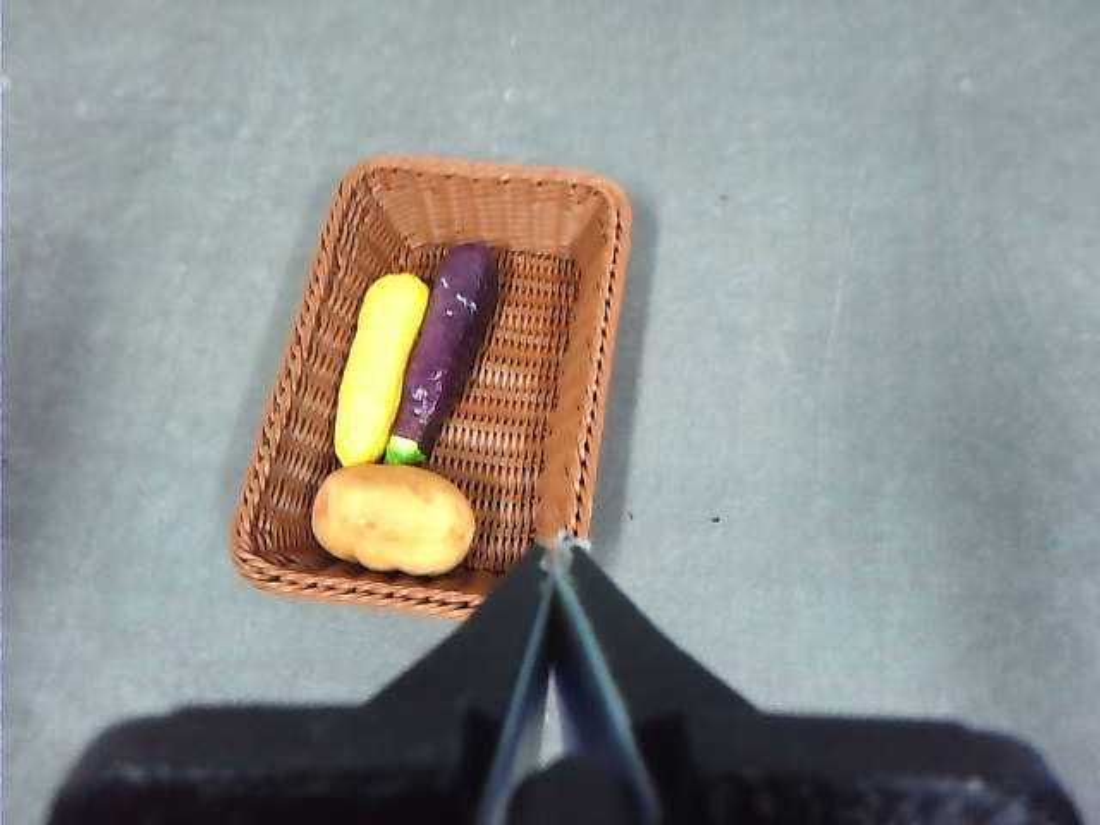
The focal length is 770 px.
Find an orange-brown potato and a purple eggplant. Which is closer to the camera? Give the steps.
Orange-brown potato: at (392, 518), depth ≈ 42.2 cm
Purple eggplant: at (444, 349), depth ≈ 48.1 cm
Compare the depths: 42.2 < 48.1
Closer to the camera: orange-brown potato
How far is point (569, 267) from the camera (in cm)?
54.7
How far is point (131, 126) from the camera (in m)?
0.621
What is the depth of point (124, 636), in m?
0.470
